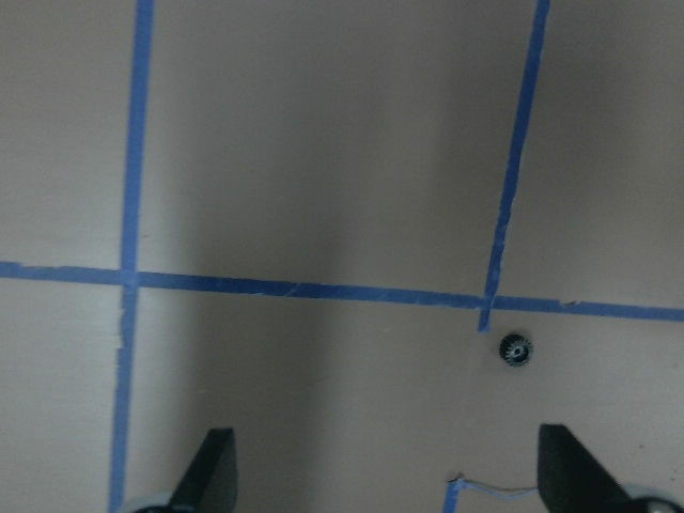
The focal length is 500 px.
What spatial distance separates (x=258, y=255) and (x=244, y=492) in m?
0.173

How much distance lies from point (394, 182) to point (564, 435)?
22.2cm

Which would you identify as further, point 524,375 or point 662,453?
point 662,453

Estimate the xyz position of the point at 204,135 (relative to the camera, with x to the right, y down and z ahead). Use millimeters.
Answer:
(-88, -77, 310)

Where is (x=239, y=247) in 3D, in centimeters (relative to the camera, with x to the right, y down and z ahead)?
(-6.9, -0.7, 32.5)

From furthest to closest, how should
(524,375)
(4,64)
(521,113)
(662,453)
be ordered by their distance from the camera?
1. (662,453)
2. (524,375)
3. (521,113)
4. (4,64)

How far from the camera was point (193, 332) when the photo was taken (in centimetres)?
33.1

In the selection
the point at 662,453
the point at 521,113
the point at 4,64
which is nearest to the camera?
the point at 4,64

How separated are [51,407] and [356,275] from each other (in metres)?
0.220

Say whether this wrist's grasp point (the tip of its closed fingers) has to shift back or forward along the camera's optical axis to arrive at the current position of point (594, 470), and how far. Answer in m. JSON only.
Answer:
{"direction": "back", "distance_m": 0.043}

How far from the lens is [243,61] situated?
12.01 inches

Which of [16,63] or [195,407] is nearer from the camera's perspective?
[16,63]

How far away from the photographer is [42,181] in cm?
30.1

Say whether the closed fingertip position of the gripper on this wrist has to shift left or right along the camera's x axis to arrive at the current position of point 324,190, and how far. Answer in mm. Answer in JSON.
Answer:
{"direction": "left", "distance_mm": 26}

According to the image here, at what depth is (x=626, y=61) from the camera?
340 millimetres

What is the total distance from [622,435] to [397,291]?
22.7 centimetres

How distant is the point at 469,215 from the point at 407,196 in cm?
4.7

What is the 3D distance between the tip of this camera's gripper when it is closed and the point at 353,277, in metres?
0.185

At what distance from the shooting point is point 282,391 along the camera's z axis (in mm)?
347

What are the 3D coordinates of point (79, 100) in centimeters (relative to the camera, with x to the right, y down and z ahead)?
(-15.9, -9.4, 29.6)

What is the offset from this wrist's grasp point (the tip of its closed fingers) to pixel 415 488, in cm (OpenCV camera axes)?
(4.1, 11.8, 21.7)

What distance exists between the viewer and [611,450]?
0.398 m

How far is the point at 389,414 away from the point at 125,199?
23.3cm

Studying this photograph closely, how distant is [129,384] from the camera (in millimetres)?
331

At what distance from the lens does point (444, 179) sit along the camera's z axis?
1.104 feet

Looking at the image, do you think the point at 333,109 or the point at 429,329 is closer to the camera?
the point at 333,109

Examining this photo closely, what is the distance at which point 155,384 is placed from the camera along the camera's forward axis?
333 mm
